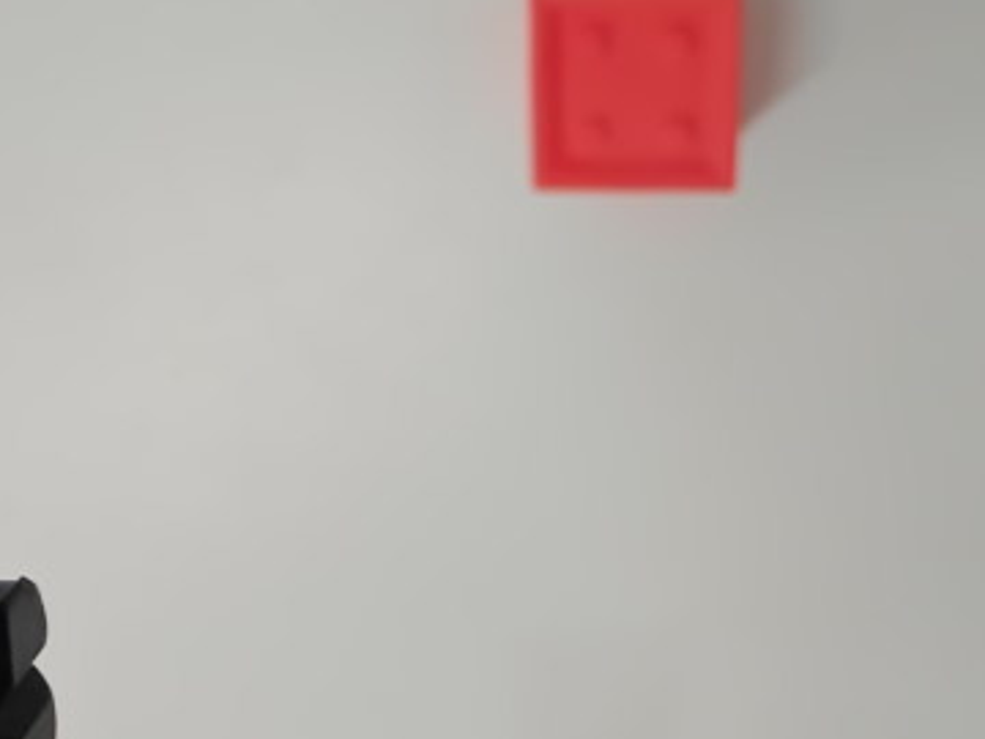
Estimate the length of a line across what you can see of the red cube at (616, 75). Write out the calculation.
Real span: about 5.3 cm
Edge pixels: (532, 75), (740, 75)
Span in the image = 740 - 532 = 208 px
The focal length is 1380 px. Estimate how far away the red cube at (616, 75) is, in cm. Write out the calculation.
Distance from the camera = focal length * real span / span in the image = 1380 * 5.3 / 208 = 35.2 cm
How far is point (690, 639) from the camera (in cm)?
45.7
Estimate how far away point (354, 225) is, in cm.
41.8
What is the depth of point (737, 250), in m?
0.418
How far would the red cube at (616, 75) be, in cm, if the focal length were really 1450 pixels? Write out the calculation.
Distance from the camera = focal length * real span / span in the image = 1450 * 5.3 / 208 = 36.9 cm
